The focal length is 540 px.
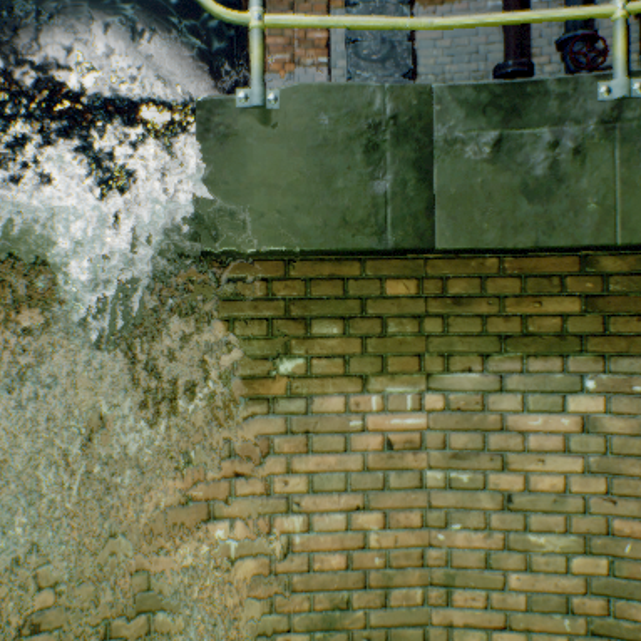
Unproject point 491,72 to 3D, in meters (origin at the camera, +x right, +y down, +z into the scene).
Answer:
(1.77, -2.58, 5.36)

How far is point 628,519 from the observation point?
245cm

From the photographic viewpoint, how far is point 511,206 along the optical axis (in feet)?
7.06

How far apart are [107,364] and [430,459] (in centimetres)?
154

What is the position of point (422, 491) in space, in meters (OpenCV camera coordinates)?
(0.49, 0.80, 2.59)

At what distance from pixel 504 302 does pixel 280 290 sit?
1.05 metres

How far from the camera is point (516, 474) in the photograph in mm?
2527

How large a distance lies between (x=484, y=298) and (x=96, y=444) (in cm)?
185

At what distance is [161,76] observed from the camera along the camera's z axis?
489 inches

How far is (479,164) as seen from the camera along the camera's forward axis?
7.07 ft

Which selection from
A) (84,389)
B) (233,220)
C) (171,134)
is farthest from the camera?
(171,134)

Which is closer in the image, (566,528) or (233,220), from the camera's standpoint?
(233,220)

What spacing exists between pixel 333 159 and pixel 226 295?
0.79 m

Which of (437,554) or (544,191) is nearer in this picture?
(544,191)

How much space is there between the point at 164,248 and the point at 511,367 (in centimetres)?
165

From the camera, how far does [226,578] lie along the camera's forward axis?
99.7 inches

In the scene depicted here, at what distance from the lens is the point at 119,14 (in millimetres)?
9981

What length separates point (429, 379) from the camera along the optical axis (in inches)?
101

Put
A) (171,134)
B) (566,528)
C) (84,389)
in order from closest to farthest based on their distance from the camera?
(84,389) → (566,528) → (171,134)

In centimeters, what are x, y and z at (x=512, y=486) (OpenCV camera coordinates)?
(89, 76, 253)

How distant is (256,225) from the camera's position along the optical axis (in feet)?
6.99

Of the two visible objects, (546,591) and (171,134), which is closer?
(546,591)

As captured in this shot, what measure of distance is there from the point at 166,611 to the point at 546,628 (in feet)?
5.66
